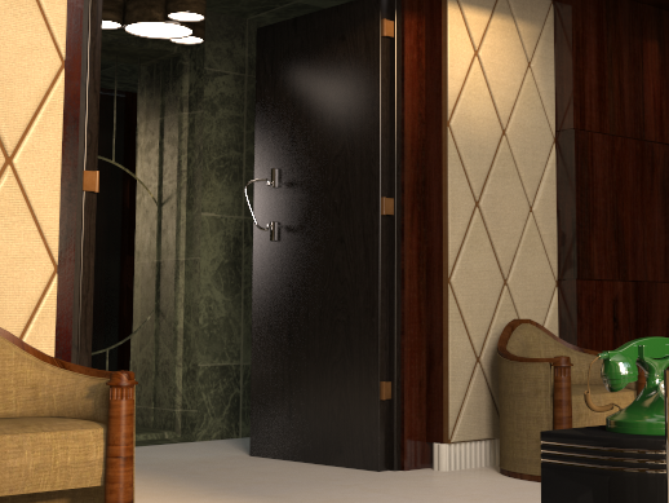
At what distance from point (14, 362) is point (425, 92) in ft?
6.43

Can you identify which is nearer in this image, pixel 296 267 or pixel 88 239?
pixel 88 239

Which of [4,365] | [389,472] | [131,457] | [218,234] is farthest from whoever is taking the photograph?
[218,234]

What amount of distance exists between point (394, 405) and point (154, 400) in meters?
1.77

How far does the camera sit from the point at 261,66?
4.85m

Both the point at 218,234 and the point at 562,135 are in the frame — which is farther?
the point at 218,234

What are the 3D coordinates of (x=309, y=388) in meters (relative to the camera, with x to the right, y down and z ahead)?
(-0.09, 0.53, 4.52)

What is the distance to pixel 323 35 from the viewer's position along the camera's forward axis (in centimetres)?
456

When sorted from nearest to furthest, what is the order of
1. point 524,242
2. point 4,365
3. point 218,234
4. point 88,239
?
1. point 4,365
2. point 88,239
3. point 524,242
4. point 218,234

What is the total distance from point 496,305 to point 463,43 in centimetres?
101

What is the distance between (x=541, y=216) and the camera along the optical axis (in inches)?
179

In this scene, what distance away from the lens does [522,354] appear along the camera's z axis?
4.20m

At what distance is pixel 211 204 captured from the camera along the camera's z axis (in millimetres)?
5488

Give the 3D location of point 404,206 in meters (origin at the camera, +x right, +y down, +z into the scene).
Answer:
(0.26, -0.17, 4.28)

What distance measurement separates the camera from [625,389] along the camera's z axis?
4147mm

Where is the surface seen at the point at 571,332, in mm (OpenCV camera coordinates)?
(943, 326, 4520)

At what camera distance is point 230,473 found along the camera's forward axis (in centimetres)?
423

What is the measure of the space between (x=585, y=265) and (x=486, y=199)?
535 millimetres

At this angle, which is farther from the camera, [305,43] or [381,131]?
[305,43]

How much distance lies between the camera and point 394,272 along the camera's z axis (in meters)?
4.27

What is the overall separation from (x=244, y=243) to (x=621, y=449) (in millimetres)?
4179

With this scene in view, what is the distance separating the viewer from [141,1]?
4421mm

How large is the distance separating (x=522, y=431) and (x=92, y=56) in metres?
1.88
